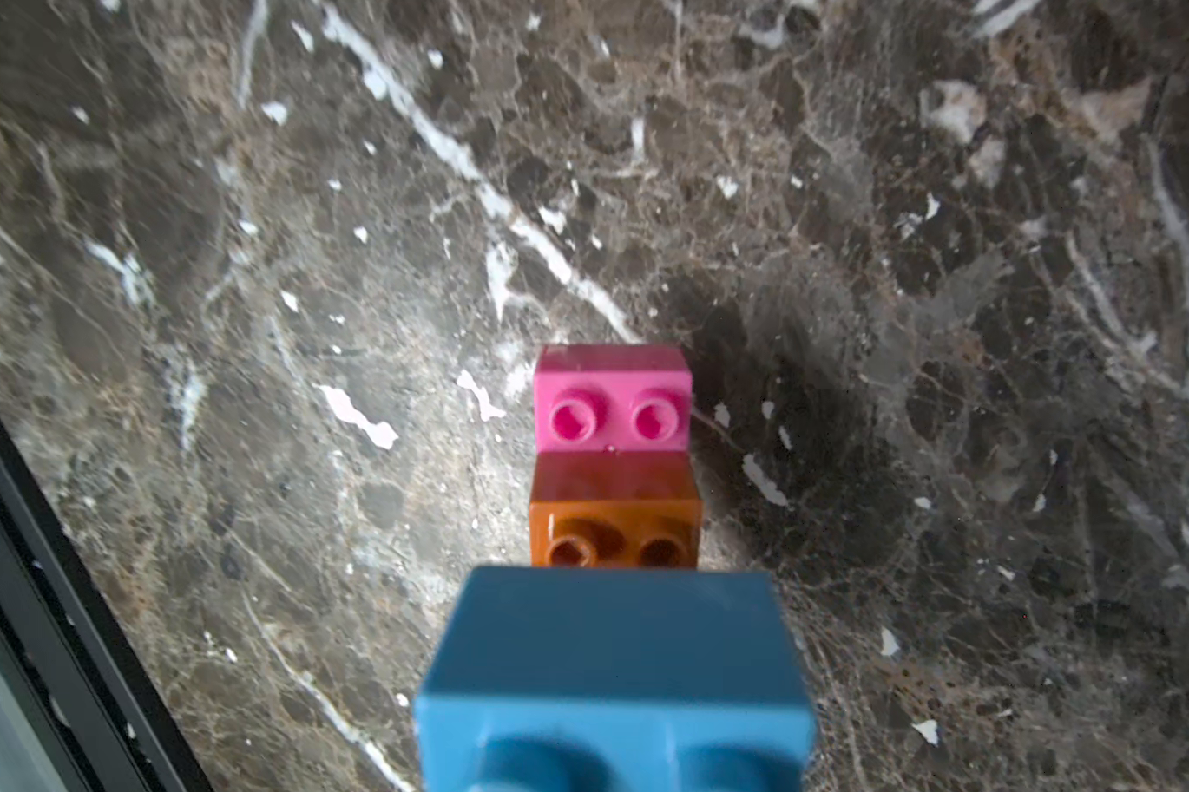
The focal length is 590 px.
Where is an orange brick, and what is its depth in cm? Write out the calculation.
Pixel: (614, 504)
Opposite edges: (529, 510), (701, 510)
Span in the image = 701 - 529 = 172 px
Physical span ≈ 3.1 cm
Depth = focal length · physical span / span in the image = 590 · 3.1 / 172 = 10.6 cm
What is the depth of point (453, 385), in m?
0.190
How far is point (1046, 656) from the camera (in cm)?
16.7
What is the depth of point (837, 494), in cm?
17.2
